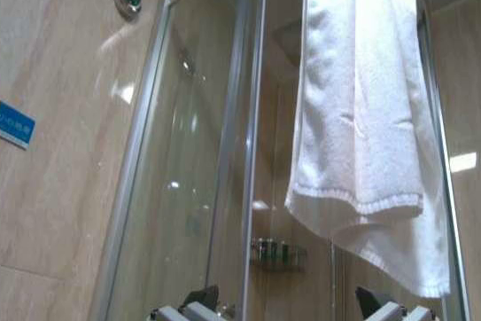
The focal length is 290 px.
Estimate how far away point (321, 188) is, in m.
0.52
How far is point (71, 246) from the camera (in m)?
0.73
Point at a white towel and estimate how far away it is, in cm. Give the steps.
Location: (365, 189)
Opposite edges: (293, 142), (435, 136)
Size in the image = sqrt((435 - 293)^2 + (142 - 136)^2) = 142 px
True size ≈ 28.2 cm
Depth = focal length * true size / size in the image = 290 * 28.2 / 142 = 57.6 cm
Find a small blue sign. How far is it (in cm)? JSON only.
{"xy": [7, 122], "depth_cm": 64.3}
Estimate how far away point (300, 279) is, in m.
1.40
